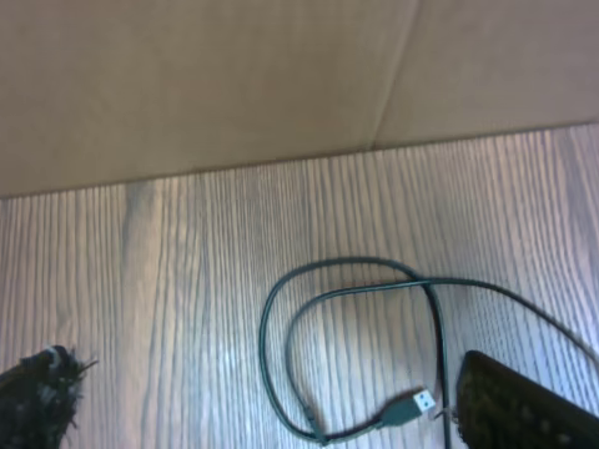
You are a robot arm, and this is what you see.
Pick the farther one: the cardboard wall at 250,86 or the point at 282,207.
Farther: the point at 282,207

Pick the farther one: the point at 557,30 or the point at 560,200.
Farther: the point at 560,200

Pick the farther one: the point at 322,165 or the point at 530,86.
Farther: the point at 322,165

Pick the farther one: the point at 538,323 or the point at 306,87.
Farther: the point at 538,323

